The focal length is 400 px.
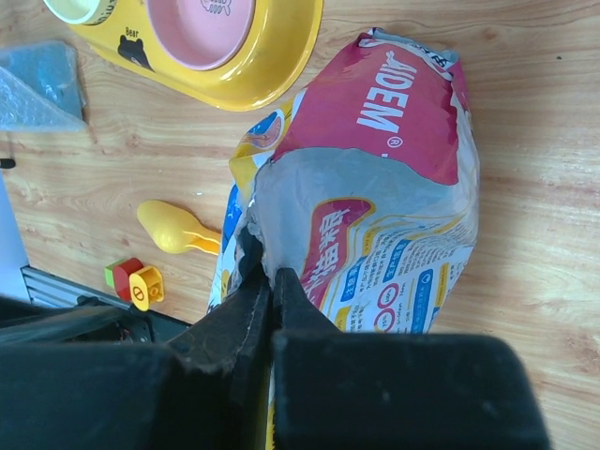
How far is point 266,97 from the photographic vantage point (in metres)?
0.410

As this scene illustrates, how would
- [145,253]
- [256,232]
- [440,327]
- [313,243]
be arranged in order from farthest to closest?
[145,253], [440,327], [313,243], [256,232]

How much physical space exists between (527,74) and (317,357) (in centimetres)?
33.7

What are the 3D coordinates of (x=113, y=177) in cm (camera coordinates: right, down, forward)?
(-27.5, -7.0, 58.6)

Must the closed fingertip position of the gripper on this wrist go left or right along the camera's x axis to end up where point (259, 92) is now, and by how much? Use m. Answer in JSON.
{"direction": "left", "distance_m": 0.032}

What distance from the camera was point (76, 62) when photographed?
0.539 meters

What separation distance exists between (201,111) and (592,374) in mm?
464

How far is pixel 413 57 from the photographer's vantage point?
27.3cm

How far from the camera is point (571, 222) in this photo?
1.041 feet

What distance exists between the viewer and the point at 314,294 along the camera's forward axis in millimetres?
148

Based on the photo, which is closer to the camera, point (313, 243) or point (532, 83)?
point (313, 243)

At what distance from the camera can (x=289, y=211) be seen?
0.137m

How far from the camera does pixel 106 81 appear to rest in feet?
1.722

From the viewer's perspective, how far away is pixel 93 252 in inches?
26.95

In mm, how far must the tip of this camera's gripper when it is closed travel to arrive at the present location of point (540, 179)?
265

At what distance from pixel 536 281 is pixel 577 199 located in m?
0.078

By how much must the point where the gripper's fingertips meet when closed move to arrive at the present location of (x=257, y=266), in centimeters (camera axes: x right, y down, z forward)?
(-0.4, -0.4, -2.2)

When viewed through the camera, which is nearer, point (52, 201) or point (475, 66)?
point (475, 66)

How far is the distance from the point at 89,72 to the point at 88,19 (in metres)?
0.123

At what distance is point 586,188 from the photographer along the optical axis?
0.305m

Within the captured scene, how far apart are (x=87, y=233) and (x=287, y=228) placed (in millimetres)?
646

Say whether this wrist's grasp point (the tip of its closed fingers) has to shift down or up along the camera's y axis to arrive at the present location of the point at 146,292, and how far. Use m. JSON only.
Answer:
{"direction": "down", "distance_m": 0.083}

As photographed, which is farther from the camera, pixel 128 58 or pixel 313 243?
pixel 128 58

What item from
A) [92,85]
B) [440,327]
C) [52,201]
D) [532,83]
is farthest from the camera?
[52,201]

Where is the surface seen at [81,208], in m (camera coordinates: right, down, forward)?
(-0.365, -0.027, 0.659)

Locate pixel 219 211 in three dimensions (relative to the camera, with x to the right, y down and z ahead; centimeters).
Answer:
(-10.1, -1.7, 50.2)

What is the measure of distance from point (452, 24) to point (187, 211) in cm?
36.9
